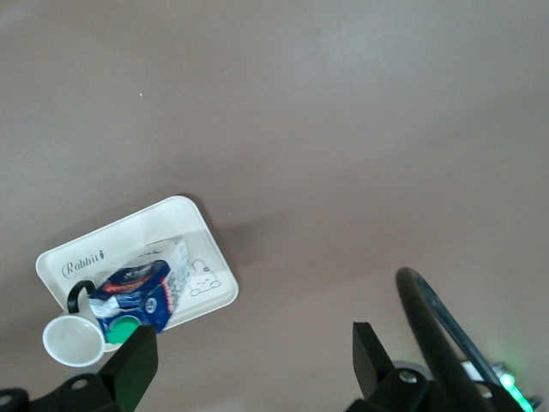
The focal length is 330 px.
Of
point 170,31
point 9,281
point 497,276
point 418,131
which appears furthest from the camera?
point 497,276

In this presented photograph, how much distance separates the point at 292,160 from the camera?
0.541 metres

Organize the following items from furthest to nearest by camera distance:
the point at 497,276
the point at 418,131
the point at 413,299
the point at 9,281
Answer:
1. the point at 497,276
2. the point at 9,281
3. the point at 418,131
4. the point at 413,299

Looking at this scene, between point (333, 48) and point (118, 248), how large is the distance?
0.476 m

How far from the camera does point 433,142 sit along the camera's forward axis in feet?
1.778

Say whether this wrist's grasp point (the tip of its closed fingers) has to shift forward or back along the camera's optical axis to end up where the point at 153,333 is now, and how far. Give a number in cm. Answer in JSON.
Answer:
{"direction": "back", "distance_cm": 1.8}

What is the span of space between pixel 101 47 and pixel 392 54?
43.2 centimetres

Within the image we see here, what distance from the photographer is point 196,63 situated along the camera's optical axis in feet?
1.618

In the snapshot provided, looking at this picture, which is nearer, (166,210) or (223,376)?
(166,210)

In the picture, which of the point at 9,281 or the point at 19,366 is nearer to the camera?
the point at 9,281

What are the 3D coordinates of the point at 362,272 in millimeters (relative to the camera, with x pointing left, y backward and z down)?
(-157, -606, 119)

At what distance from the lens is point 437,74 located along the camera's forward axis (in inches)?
20.13

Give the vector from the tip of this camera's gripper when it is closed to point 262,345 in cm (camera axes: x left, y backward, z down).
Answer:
(1.7, -47.9, 20.8)

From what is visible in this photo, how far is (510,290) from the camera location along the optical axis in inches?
24.83

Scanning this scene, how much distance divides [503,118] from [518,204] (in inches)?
6.23

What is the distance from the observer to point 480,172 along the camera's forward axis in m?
0.560

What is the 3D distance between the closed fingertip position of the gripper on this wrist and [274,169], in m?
0.399

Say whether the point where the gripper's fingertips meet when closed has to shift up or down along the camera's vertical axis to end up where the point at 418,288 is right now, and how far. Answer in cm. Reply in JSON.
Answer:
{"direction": "up", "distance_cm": 2.7}

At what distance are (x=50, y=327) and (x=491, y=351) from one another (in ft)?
2.672

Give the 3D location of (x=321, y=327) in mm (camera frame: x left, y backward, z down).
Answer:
(-86, -636, 230)

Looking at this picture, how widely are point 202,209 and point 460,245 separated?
0.463 m

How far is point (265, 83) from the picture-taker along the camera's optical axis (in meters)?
0.505

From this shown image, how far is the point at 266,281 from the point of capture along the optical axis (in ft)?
1.976

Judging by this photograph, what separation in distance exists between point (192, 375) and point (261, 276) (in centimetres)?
25.7

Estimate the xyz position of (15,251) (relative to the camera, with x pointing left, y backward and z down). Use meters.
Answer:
(0.447, -0.564, 0.075)

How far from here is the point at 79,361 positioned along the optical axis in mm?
535

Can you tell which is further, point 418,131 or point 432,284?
point 432,284
